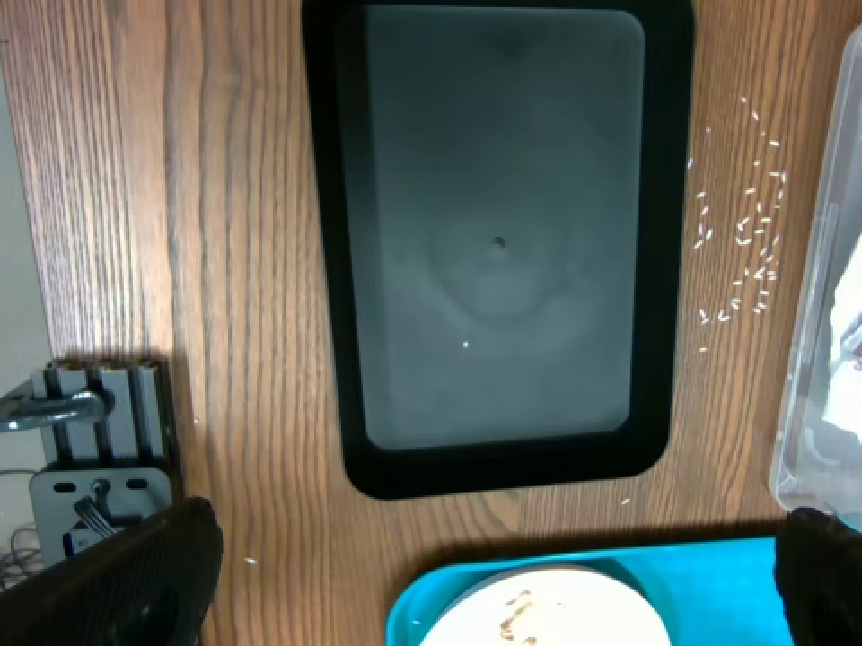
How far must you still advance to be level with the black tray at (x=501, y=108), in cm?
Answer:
26.4
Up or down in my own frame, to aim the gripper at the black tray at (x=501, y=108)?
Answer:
up
